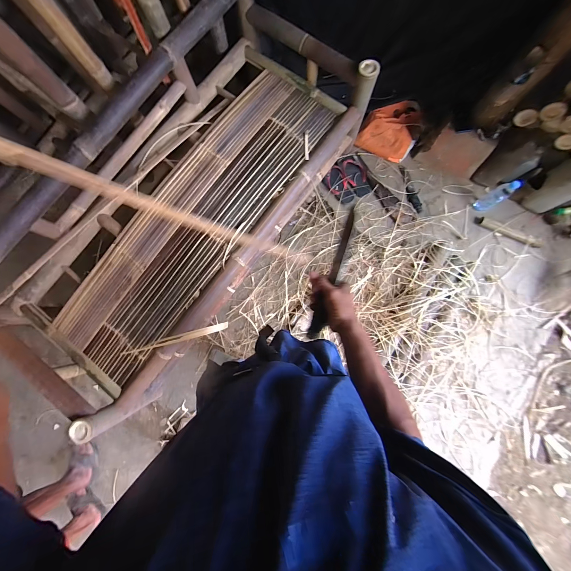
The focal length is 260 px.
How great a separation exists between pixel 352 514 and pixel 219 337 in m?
1.199

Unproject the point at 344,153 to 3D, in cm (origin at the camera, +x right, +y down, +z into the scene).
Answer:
(30.4, -67.3, 130.5)

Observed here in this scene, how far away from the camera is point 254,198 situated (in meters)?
1.043

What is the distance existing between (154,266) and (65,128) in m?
1.028

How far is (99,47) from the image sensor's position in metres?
1.248

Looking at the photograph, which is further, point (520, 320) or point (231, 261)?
point (520, 320)

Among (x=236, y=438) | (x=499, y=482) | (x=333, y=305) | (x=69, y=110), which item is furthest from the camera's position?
(x=499, y=482)

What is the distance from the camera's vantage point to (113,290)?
3.409ft

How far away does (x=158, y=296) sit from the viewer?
103.2 cm

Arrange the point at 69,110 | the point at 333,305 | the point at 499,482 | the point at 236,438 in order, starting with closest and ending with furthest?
1. the point at 236,438
2. the point at 333,305
3. the point at 69,110
4. the point at 499,482

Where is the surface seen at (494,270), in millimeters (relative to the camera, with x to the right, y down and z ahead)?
(1000, -72, 1223)

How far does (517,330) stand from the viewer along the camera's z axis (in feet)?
3.833

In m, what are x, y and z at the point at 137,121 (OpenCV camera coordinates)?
(-0.602, -0.668, 1.041)

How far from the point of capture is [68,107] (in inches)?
33.79

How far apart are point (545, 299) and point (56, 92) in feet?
6.884

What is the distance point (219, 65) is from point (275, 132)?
1.271 ft

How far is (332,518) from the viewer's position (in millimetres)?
176

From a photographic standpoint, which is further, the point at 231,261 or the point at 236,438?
the point at 231,261

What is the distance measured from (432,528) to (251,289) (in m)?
1.189

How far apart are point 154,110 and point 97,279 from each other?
0.712 meters

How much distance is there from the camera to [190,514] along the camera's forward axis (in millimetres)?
175

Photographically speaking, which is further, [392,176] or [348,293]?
[392,176]

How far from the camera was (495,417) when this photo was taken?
1113mm
